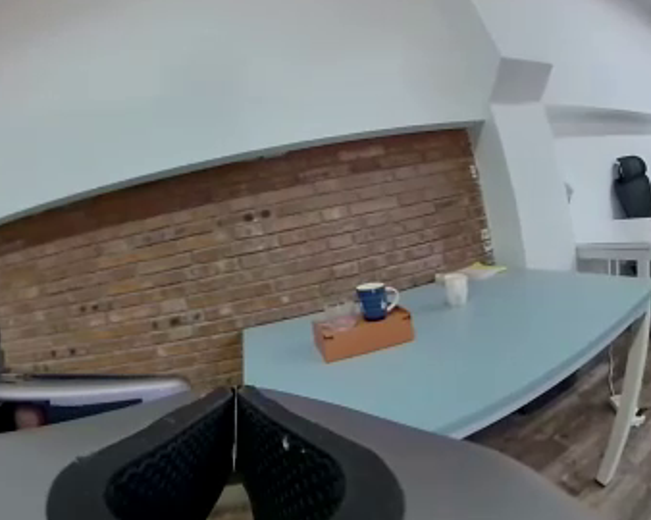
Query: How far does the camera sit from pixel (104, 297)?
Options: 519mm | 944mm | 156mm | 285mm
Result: 944mm
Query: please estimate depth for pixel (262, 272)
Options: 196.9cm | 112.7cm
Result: 112.7cm
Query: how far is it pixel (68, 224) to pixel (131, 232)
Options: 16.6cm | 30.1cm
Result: 30.1cm
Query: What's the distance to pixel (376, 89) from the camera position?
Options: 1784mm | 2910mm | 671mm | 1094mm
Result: 1094mm
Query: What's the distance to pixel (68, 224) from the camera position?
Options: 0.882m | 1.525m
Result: 0.882m
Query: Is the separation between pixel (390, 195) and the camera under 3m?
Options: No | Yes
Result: Yes
